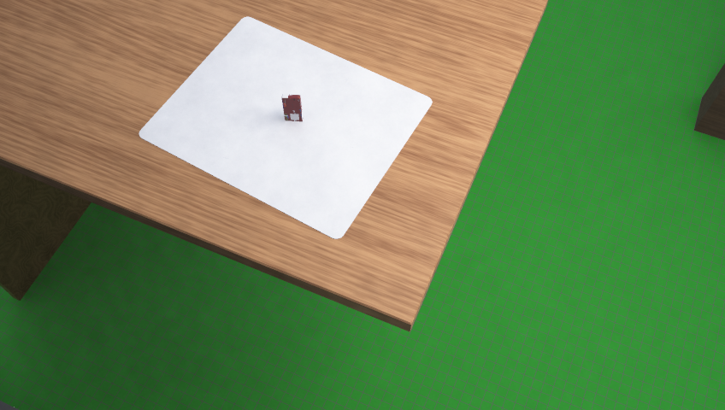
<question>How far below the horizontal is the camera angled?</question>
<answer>60 degrees</answer>
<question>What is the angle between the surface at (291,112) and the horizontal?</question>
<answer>90 degrees</answer>
